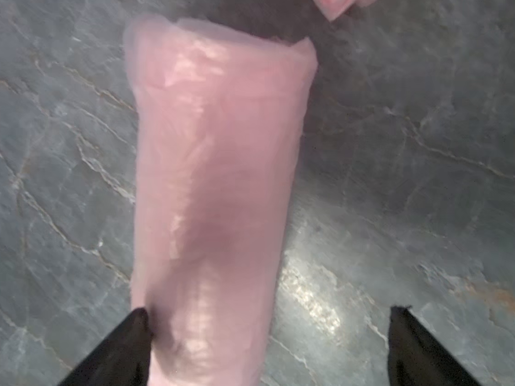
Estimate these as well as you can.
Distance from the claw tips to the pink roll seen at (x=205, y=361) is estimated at 21mm.
